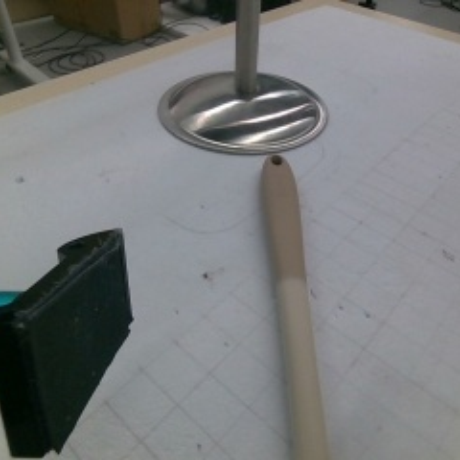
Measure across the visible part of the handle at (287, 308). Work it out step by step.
Real size ≈ 1.6 cm
Edges: (276, 310), (308, 306)
Apparent size = √((308 - 276)² + (310 - 306)²) = 32 px
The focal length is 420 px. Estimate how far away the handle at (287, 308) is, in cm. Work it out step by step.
Depth = focal length × real size / apparent size = 420 × 1.6 / 32 = 21.0 cm
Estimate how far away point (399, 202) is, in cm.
28.9
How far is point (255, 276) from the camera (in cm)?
23.4
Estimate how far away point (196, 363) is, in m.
0.19
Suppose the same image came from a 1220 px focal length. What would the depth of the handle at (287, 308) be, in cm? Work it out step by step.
Depth = focal length × real size / apparent size = 1220 × 1.6 / 32 = 61.0 cm
